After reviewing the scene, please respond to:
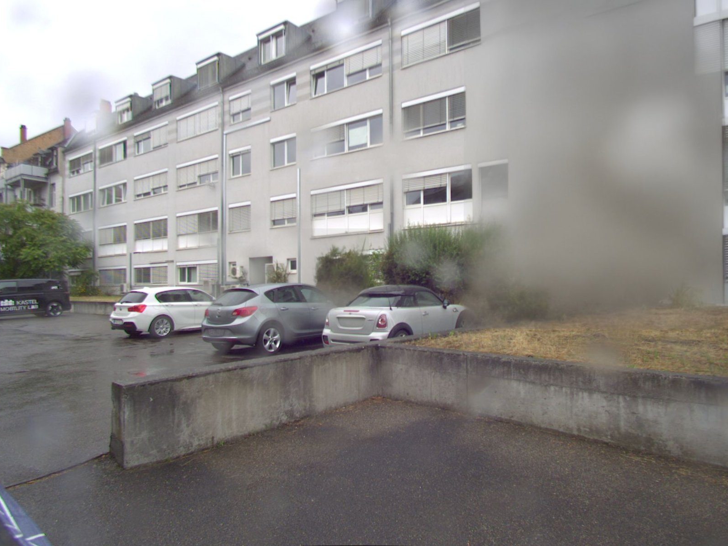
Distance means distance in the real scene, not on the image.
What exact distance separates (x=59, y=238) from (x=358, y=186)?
2500 cm

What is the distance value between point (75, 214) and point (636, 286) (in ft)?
132

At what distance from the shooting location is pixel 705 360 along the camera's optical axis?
4571mm

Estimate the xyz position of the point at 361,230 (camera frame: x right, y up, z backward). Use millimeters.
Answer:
(-127, 1910, -20843)

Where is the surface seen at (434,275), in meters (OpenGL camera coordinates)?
(2.05, -0.08, -13.22)

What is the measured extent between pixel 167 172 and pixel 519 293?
24062mm

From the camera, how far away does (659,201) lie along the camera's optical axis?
14.2 metres

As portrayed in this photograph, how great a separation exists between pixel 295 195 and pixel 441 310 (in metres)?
15.5

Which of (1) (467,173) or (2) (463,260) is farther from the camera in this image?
(1) (467,173)

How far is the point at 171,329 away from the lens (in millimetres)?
13074

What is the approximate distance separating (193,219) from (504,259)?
19631 millimetres

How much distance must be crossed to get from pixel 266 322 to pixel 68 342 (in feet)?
21.0

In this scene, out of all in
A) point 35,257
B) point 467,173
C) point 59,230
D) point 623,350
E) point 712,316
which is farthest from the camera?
point 59,230

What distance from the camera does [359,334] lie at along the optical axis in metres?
8.06

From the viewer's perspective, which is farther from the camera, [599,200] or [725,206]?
[599,200]

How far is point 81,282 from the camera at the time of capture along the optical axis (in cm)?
3160

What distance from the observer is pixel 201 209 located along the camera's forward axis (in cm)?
2743

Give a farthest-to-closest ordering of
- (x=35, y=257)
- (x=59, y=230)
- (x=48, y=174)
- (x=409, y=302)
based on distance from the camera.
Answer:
(x=48, y=174) > (x=59, y=230) > (x=35, y=257) > (x=409, y=302)

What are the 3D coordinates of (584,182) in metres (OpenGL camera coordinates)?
(7.44, 2.96, -15.37)

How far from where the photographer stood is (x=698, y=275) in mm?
13602

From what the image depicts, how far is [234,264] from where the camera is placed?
85.0 feet

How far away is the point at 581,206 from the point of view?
15.4 m

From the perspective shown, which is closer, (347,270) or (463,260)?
(463,260)
